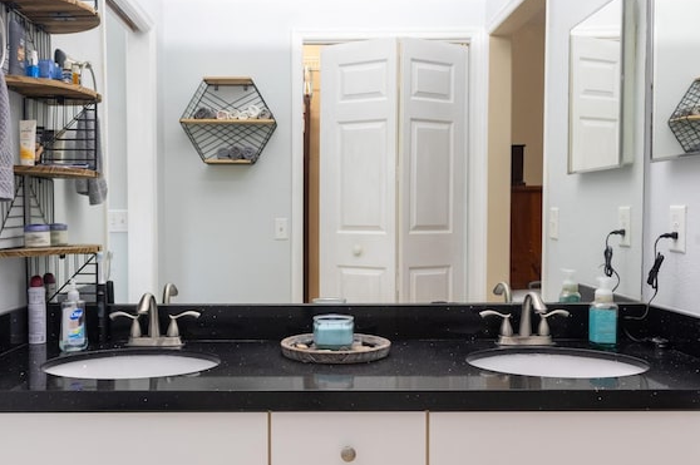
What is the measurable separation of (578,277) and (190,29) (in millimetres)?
1320

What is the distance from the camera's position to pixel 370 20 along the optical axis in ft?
6.11

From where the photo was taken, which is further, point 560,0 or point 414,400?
point 560,0

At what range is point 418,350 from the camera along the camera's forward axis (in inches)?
66.7

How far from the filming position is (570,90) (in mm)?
1900

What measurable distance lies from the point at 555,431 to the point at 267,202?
3.24 ft

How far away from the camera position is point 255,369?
1.47 m

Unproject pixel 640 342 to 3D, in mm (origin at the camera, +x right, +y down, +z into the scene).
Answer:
(799, 304, 1819)

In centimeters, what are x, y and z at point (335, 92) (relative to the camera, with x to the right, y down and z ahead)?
(-4, -39, 185)

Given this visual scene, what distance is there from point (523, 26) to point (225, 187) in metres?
0.96

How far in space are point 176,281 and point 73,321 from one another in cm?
30

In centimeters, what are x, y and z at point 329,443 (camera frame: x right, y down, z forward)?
(-4, 42, 129)

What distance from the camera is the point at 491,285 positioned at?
1.88 m

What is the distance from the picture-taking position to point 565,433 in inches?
51.2

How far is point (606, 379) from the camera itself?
1404 mm

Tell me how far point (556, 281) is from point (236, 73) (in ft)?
3.58

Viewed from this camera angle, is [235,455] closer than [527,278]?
Yes

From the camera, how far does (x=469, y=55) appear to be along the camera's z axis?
1857 mm

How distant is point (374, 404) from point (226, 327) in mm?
689

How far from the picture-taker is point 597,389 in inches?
51.2

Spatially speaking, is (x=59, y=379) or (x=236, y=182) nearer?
(x=59, y=379)
